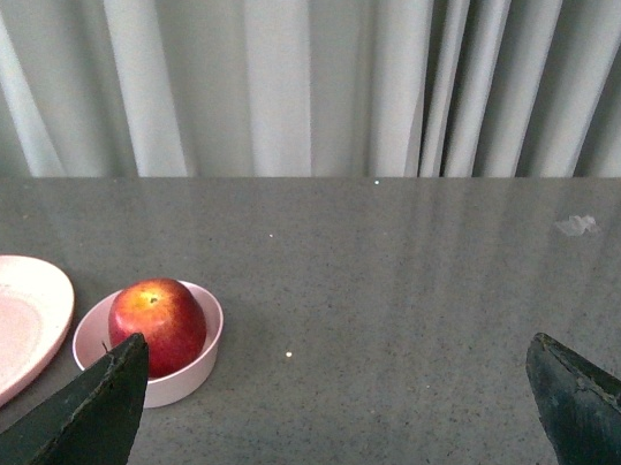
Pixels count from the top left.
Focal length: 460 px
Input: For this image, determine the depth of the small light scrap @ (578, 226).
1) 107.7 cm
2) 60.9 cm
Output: 2)
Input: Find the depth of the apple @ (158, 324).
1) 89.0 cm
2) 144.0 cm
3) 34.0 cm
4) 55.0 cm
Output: 3)
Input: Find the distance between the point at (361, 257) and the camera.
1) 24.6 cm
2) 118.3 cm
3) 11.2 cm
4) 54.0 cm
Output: 4)
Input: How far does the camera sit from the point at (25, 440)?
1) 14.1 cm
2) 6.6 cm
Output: 2)
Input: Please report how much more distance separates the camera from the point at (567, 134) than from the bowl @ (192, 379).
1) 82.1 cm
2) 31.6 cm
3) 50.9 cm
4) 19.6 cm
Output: 2)
